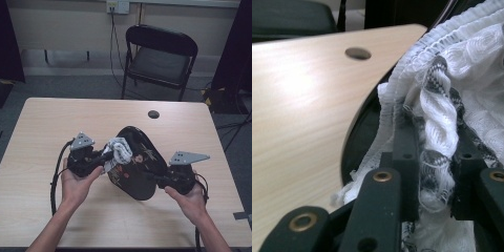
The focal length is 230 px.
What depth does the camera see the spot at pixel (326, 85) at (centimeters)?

35.9 cm

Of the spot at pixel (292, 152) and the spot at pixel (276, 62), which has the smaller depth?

the spot at pixel (292, 152)

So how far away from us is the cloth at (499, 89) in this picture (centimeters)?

8.9 cm

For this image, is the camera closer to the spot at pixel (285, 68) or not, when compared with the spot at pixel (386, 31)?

yes

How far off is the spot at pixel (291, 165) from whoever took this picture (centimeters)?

25.5 cm

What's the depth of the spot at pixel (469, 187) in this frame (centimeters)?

7.6 cm

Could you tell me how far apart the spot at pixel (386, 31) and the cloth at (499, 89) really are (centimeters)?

50.2 cm

